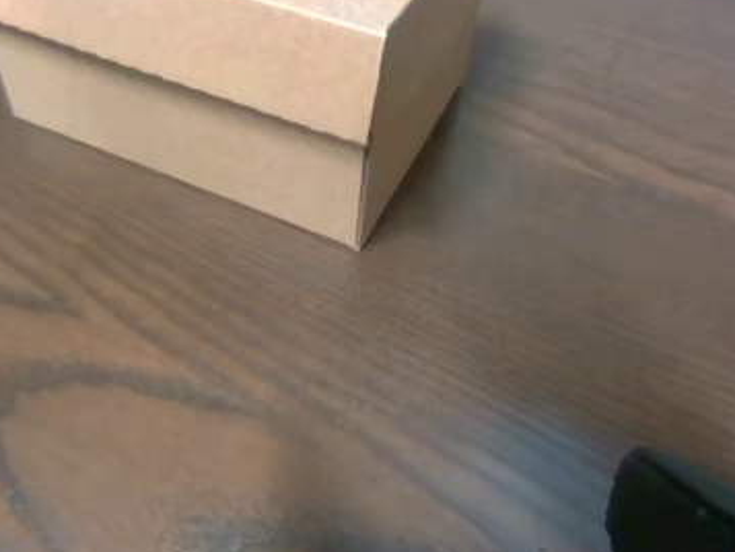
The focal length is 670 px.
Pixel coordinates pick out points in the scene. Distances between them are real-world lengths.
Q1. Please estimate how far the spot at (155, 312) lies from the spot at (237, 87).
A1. 9.2 cm

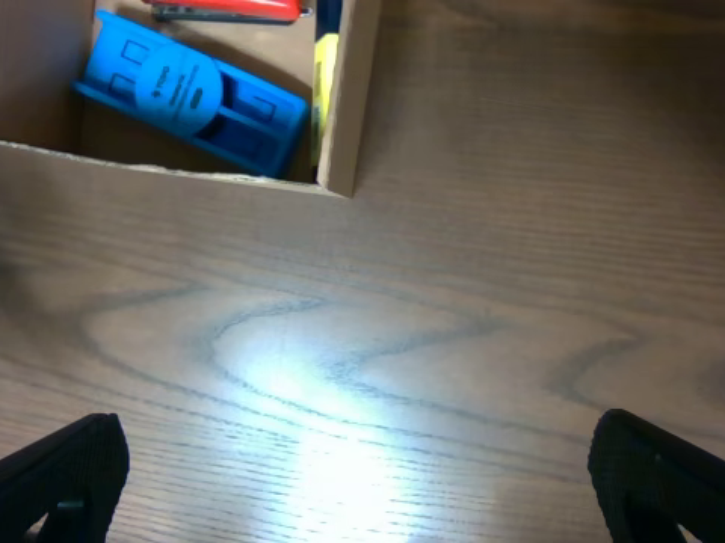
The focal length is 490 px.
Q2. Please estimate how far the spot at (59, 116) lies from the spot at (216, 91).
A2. 10.6 cm

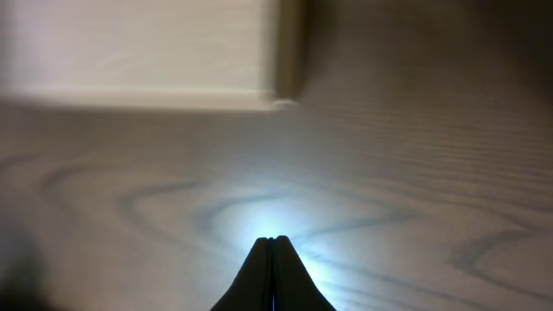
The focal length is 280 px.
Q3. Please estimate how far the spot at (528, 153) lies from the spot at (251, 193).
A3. 23.0 cm

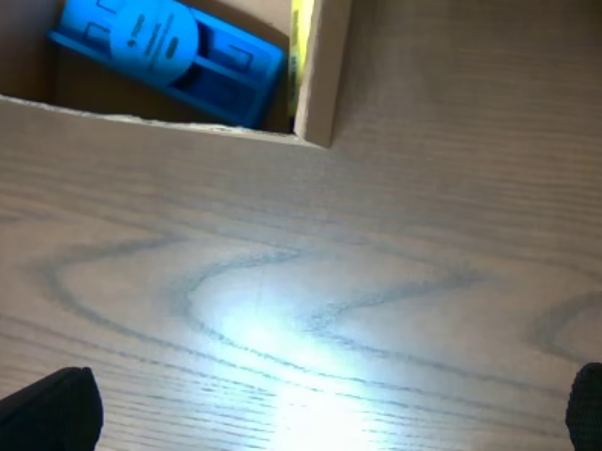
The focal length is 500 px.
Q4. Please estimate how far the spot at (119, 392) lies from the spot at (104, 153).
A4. 16.6 cm

